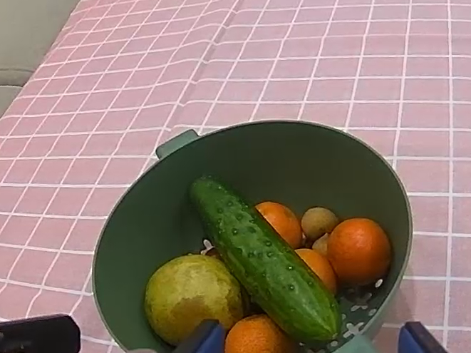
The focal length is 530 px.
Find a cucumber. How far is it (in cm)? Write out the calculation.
Position in the image: (271, 271)
Edges: (239, 282), (284, 241)
Size in pixels = √((284 − 239)² + (282 − 241)²) = 61 px
True size ≈ 3.6 cm
Distance = focal length × true size / size in pixels = 530 × 3.6 / 61 = 31.3 cm
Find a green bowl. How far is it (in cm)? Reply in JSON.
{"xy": [298, 165], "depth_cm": 37.8}
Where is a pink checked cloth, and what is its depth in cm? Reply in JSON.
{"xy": [374, 29], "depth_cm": 57.9}
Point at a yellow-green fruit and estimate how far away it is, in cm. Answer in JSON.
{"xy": [192, 290], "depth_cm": 31.3}
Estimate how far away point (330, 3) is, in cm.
63.7
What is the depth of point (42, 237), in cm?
44.9
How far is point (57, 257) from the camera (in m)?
0.428
